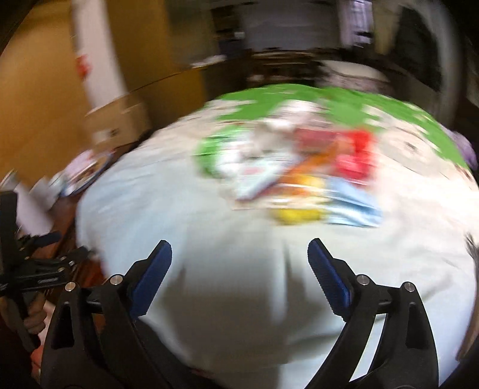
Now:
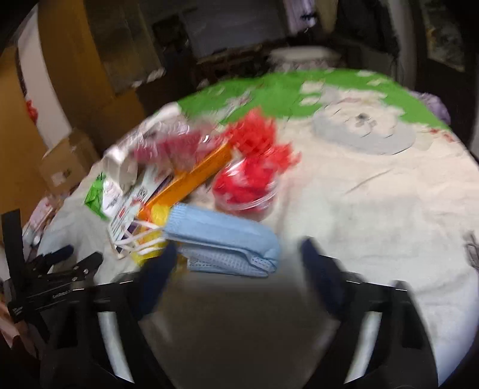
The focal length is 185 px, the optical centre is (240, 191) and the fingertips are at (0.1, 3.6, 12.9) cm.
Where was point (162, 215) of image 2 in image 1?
[315, 181]
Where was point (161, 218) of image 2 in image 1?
[315, 184]
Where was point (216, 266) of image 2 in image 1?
[349, 220]
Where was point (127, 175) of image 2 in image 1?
[278, 142]
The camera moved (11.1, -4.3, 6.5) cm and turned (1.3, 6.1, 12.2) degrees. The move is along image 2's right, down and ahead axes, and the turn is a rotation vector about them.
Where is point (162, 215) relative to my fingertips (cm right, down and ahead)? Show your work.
Same point in image 1: (315, 181)
Lens distortion: too large to triangulate
Depth ≈ 13.7 cm
Right of the camera ≈ -6.3 cm
Down from the camera ≈ 1.9 cm
From the fingertips = (right, down, depth) − fingertips = (-6.3, 1.9, 13.7) − (0.1, 3.6, 12.9) = (-6.4, -1.7, 0.8) cm
If I closed now, would that point be between the fingertips? no
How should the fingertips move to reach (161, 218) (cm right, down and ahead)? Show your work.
Same point in image 1: (315, 184)
Lens distortion: too large to triangulate
Depth ≈ 13.5 cm
Right of the camera ≈ -6.2 cm
Down from the camera ≈ 2.2 cm
From the fingertips = (right, down, depth) − fingertips = (-6.2, 2.2, 13.5) − (0.1, 3.6, 12.9) = (-6.3, -1.4, 0.6) cm
If I closed now, would that point be between the fingertips? no
